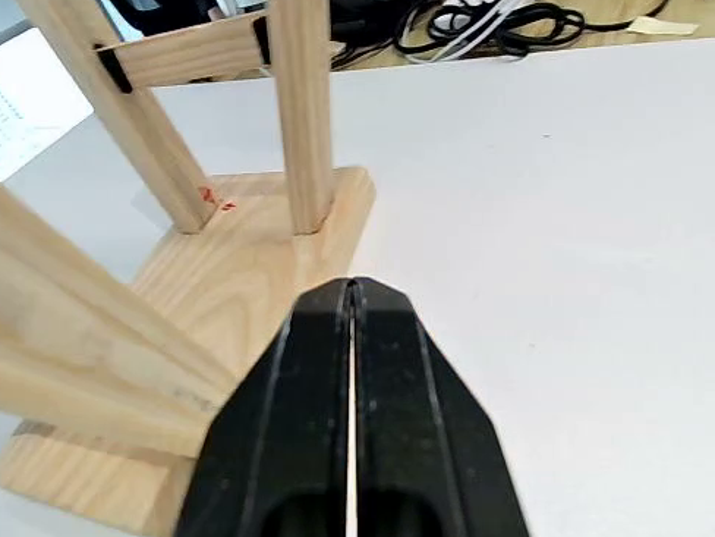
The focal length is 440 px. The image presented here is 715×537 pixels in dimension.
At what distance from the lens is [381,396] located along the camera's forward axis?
2.54 inches

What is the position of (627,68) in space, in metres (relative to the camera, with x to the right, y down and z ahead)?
(0.208, -0.154, 0.345)

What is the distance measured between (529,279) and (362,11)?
17.52 inches

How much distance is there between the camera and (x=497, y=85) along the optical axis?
1.250 feet

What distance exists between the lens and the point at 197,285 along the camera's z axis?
0.894ft

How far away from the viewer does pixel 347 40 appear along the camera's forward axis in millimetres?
544

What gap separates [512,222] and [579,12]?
0.282m

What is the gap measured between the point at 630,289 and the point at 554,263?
0.037 meters

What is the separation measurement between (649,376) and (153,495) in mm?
216

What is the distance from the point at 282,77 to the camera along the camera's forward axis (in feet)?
0.711

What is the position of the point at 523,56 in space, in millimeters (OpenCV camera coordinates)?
(149, -190, 400)

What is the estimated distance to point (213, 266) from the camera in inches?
11.01

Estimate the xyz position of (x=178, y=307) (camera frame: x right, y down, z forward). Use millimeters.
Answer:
(-107, 23, 265)

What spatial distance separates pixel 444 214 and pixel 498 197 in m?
0.036

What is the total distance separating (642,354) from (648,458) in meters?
0.046

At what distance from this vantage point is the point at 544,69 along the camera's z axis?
14.84 inches

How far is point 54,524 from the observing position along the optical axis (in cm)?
21.6

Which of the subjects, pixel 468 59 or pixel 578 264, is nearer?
pixel 578 264

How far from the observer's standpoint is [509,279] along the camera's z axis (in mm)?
242

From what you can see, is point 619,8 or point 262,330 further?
point 619,8

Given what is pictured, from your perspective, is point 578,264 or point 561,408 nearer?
point 561,408

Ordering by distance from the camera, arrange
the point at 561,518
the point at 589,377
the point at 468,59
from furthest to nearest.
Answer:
the point at 468,59 → the point at 589,377 → the point at 561,518

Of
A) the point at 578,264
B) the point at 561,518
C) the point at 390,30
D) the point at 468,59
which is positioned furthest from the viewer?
the point at 390,30
